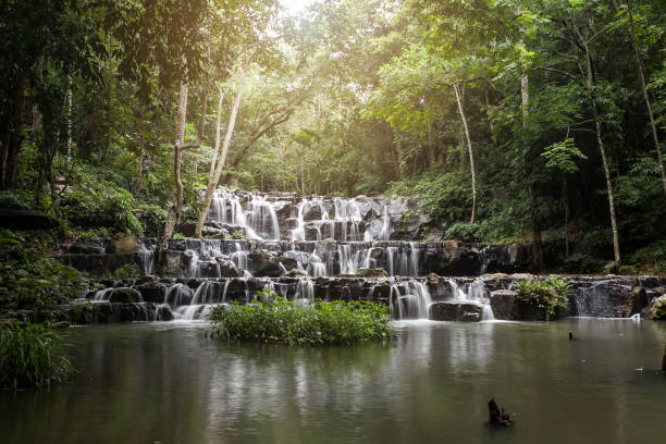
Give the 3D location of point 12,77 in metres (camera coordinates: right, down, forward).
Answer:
(-4.50, -2.03, 6.91)

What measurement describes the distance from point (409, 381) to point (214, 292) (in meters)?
8.54

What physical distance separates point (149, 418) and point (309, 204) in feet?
77.2

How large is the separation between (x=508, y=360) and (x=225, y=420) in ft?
14.1

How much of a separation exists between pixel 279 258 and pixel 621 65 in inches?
544

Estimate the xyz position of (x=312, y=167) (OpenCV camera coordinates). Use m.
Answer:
(-1.69, -4.61, 41.31)

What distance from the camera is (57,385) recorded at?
507 cm

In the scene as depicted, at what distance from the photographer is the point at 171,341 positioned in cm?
857

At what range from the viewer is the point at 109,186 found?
773 inches

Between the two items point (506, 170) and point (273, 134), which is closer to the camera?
point (506, 170)

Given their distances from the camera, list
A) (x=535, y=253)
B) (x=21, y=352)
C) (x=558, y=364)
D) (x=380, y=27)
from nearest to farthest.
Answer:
1. (x=21, y=352)
2. (x=558, y=364)
3. (x=535, y=253)
4. (x=380, y=27)

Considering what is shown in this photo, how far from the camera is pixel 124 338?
28.6 ft

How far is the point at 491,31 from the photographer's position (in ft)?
32.8

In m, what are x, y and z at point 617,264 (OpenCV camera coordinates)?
(8.98, 1.36, 15.53)

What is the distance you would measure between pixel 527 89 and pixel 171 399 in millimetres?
16488

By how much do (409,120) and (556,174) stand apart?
583 centimetres

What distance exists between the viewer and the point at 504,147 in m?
25.7

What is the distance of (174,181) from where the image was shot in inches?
625

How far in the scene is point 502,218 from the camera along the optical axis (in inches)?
828

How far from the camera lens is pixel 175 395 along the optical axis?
487 cm

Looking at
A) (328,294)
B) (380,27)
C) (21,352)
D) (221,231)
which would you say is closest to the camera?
(21,352)

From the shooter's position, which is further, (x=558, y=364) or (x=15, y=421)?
(x=558, y=364)

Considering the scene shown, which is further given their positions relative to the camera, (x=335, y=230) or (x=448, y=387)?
(x=335, y=230)
